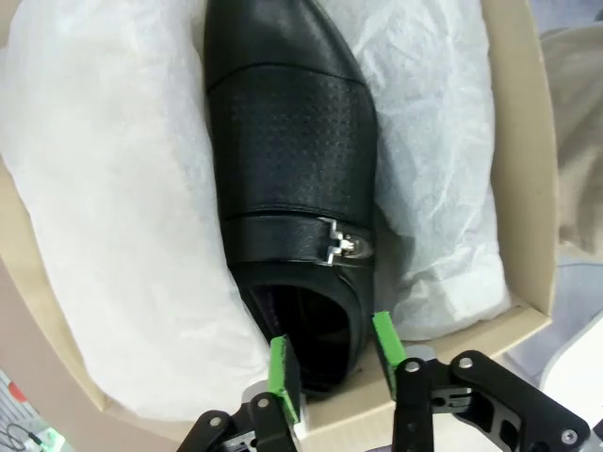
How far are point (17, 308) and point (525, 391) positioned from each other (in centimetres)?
42.7

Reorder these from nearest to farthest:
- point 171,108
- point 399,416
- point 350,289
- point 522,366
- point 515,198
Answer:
1. point 399,416
2. point 171,108
3. point 350,289
4. point 515,198
5. point 522,366

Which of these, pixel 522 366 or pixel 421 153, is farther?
pixel 522 366

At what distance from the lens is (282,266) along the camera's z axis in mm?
159

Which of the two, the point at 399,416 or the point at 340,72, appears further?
the point at 340,72

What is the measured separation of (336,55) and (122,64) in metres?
0.103

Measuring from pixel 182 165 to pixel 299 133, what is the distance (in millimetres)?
56

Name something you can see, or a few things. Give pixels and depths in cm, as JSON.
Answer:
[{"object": "dress shoe", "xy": [287, 150], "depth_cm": 15.4}]

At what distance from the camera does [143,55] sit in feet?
0.397

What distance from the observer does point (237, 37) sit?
0.473ft

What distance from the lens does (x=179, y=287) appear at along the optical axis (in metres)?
0.169

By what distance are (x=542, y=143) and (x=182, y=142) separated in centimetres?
20.5

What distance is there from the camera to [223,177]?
159mm

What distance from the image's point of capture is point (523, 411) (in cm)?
7.2

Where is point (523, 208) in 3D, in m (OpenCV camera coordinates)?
(0.151, -0.025, 0.206)

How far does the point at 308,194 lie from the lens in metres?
0.158

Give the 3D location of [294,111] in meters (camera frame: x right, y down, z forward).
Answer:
(-0.007, -0.062, 0.150)

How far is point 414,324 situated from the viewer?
0.229m
